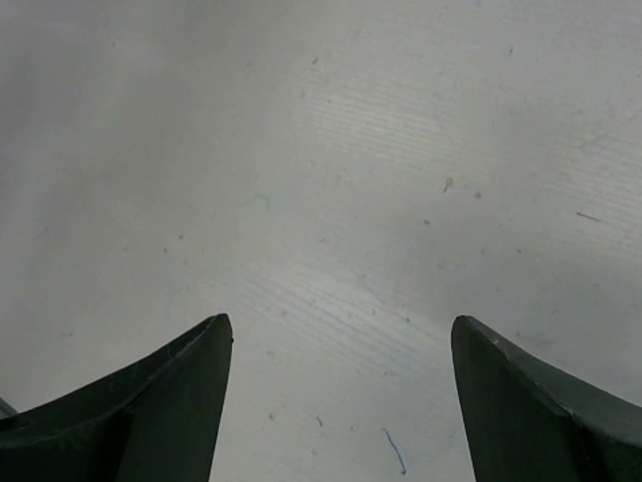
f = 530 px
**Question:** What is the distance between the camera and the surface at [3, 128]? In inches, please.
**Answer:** 16.8in.

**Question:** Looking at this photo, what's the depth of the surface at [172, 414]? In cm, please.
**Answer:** 10.0cm.

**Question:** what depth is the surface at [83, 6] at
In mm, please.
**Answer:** 380mm.

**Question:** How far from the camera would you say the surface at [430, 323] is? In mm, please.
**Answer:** 250mm.

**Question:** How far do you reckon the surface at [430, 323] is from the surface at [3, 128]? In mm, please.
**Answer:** 374mm.

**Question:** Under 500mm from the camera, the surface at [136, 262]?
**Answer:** Yep.

